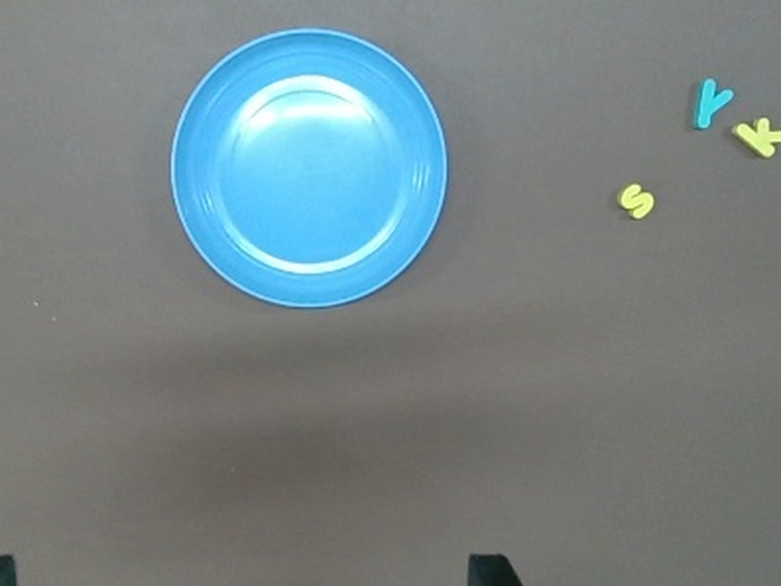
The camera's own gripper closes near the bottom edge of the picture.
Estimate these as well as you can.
Prompt: How far is the blue plate at [311, 162] beyond where the jaws currently end, along the gripper axis (centimeters)?
Response: 40.9 cm.

Prompt: Hand frame: the blue plate at [311, 162]'s up/down offset from the tool axis (centimeters)?
Response: Up 11.6 cm.

Prompt: Do I correct left or right to get aligned with the blue plate at [311, 162]?
Response: Right.

